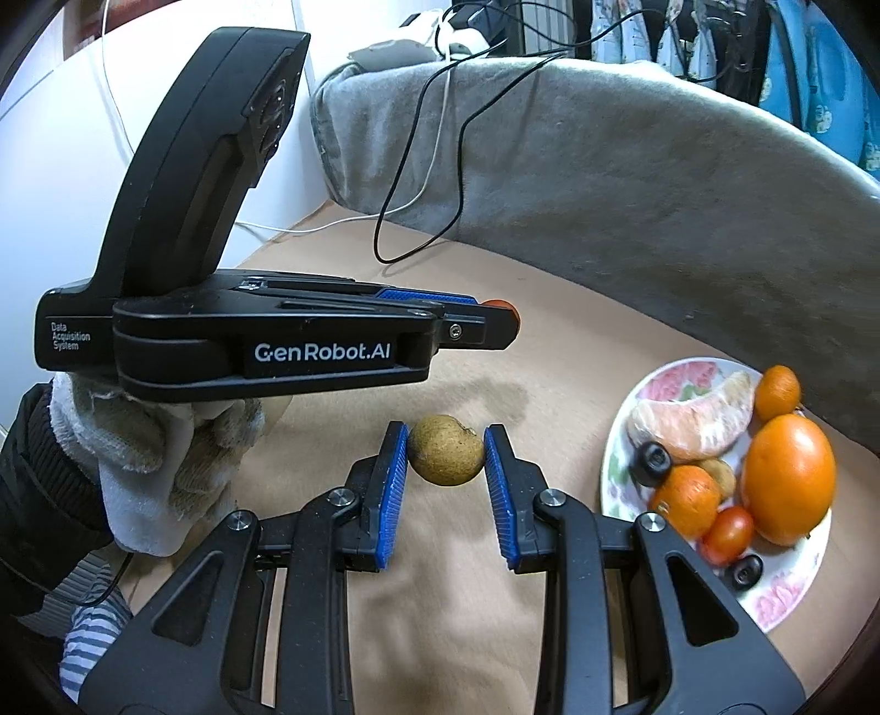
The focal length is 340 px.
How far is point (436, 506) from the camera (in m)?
0.168
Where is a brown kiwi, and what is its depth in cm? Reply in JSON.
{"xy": [446, 458], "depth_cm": 10.5}
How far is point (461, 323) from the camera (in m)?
0.117
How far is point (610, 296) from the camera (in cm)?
26.3
